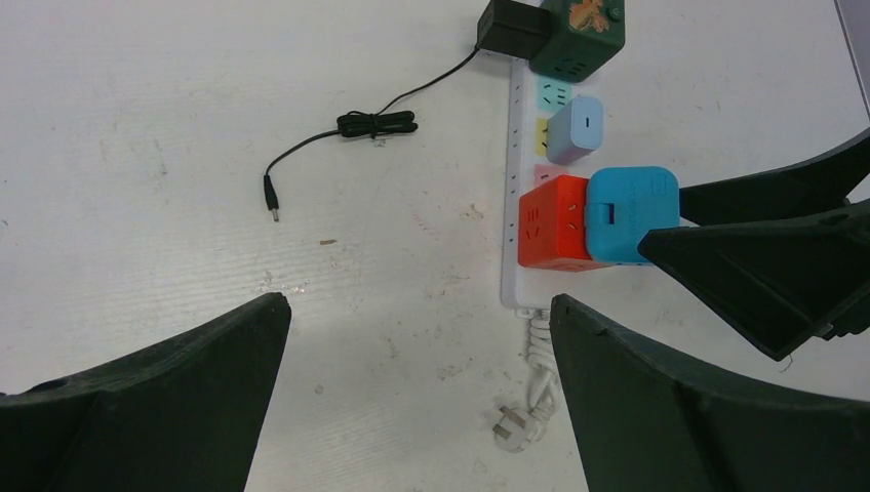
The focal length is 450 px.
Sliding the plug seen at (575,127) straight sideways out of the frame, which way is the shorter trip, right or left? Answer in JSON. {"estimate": "right"}
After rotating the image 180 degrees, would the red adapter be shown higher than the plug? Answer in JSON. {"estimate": "yes"}
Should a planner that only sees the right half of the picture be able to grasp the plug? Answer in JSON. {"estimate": "yes"}
